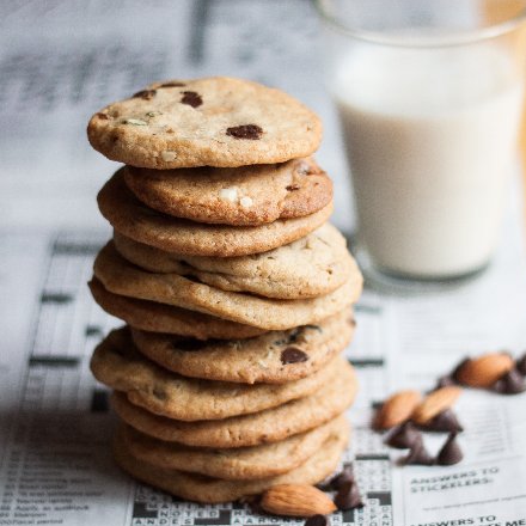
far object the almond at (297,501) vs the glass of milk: The glass of milk
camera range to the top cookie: 44.8cm
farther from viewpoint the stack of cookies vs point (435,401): Point (435,401)
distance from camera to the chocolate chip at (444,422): 50.9cm
